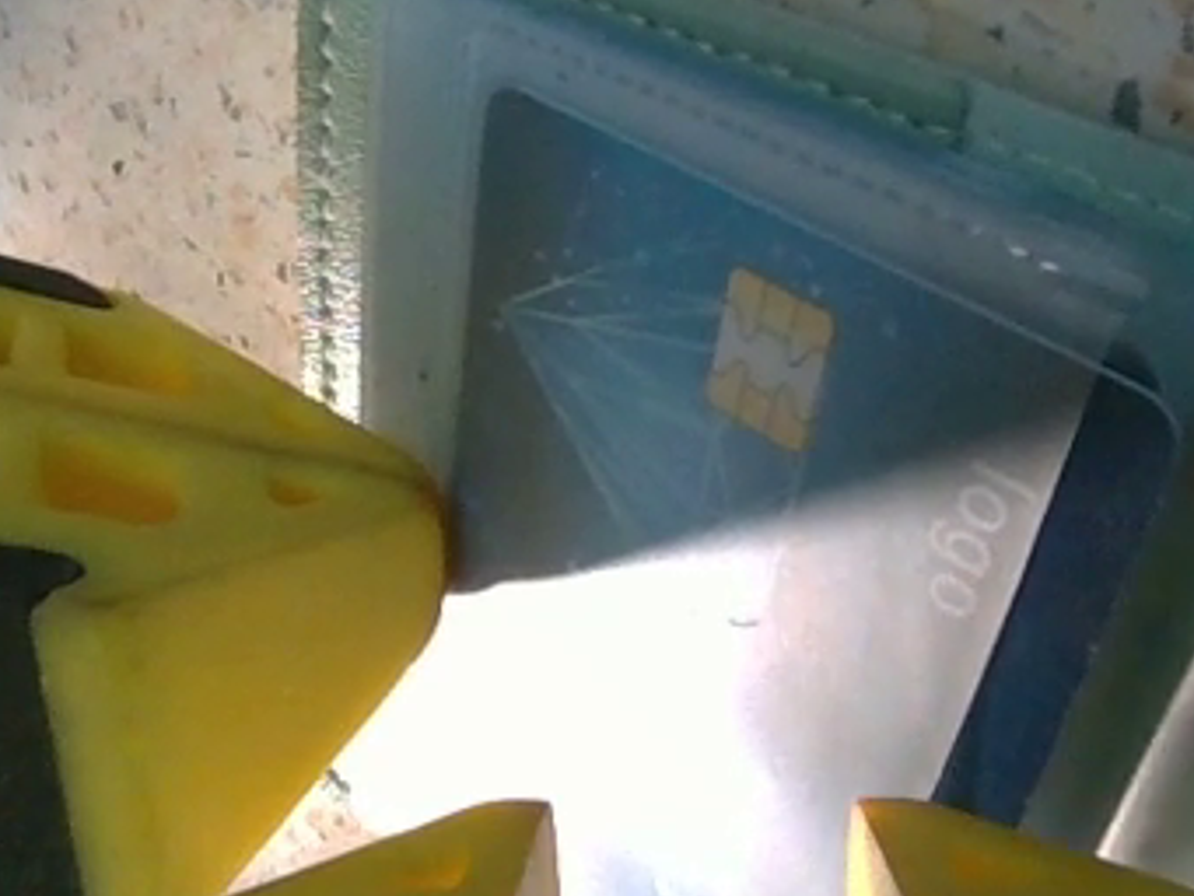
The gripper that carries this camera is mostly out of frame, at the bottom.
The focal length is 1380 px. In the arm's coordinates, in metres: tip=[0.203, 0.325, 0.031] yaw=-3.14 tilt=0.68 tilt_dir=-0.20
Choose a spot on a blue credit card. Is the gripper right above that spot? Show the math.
Blue credit card: at (677, 470)
Spot straight below the gripper: (822, 765)
Offset right in the picture ~ -0.014 m
Offset up in the picture ~ 0.020 m
Picture right, in the arm's axes = (cos(yaw), sin(yaw)) = (cos(-3.14), sin(-3.14)) = (-1.000, -0.002)
Picture up, in the arm's axes = (-sin(yaw), cos(yaw)) = (0.002, -1.000)
Move = offset right * picture right + offset up * picture up = -0.014 * (-1.000, -0.002) + 0.020 * (0.002, -1.000) = (0.014, -0.020) m
Goal = tip + move = (0.203, 0.325) + (0.014, -0.020) = (0.217, 0.305) m
Distance to move = sqrt(0.014**2 + (-0.020)**2) = 0.024 m
Lined up (within 0.02 m)? 0.024 >= 0.02, so no
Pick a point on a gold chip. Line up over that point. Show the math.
Gold chip: at (768, 348)
Spot straight below the gripper: (822, 765)
Offset right in the picture ~ -0.006 m
Offset up in the picture ~ 0.032 m
Picture right, in the arm's axes = (cos(yaw), sin(yaw)) = (cos(-3.14), sin(-3.14)) = (-1.000, -0.002)
Picture up, in the arm's axes = (-sin(yaw), cos(yaw)) = (0.002, -1.000)
Move = offset right * picture right + offset up * picture up = -0.006 * (-1.000, -0.002) + 0.032 * (0.002, -1.000) = (0.006, -0.032) m
Goal = tip + move = (0.203, 0.325) + (0.006, -0.032) = (0.209, 0.293) m
Distance to move = sqrt(0.006**2 + (-0.032)**2) = 0.033 m
Lined up to begin with (within 0.02 m)? 0.033 >= 0.02, so no
